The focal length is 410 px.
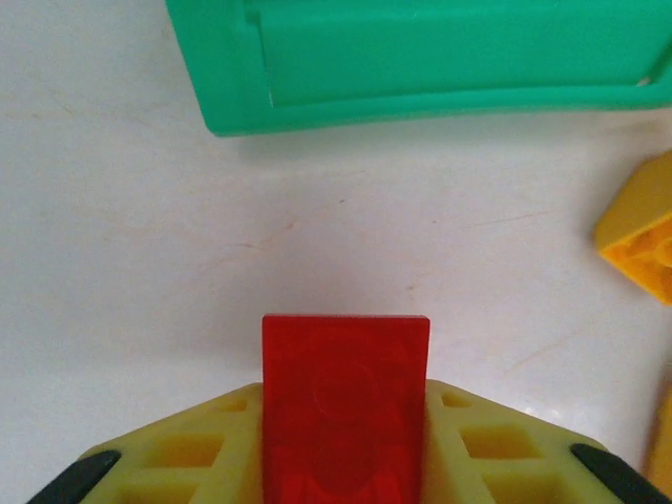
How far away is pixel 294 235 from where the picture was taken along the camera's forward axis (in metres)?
0.126

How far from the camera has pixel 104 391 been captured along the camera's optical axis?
0.125 metres

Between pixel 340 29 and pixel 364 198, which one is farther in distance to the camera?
pixel 364 198

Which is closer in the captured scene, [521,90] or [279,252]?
[521,90]

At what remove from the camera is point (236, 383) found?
12.9 centimetres

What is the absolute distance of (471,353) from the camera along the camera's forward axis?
13.5 centimetres

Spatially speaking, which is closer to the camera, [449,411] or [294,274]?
[449,411]

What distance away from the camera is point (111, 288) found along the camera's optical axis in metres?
0.123

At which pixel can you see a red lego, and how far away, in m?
[344, 404], 0.079 m

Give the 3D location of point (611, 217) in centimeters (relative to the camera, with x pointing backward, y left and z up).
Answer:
(-13.0, -8.7, 1.1)

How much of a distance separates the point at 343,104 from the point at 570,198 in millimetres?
87

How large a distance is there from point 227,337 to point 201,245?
0.029 m

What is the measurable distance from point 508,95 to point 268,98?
55 millimetres

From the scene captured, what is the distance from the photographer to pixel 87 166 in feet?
0.391

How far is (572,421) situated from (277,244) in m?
0.117

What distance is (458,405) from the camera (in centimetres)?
8.0

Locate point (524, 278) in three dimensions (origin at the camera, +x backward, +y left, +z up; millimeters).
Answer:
(-134, -61, -9)

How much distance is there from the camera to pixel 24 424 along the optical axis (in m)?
0.124
